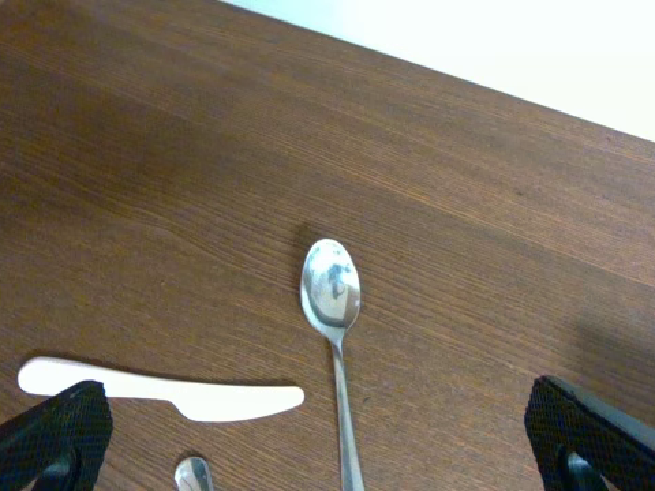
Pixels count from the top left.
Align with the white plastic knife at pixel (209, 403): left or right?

left

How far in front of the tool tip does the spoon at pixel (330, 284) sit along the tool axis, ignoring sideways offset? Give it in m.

0.184 m

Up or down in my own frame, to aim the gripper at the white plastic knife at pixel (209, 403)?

down

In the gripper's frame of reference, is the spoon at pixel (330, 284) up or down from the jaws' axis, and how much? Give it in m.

0.080 m down

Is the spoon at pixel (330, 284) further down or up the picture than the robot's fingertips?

up

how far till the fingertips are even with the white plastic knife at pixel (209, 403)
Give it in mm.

134 mm

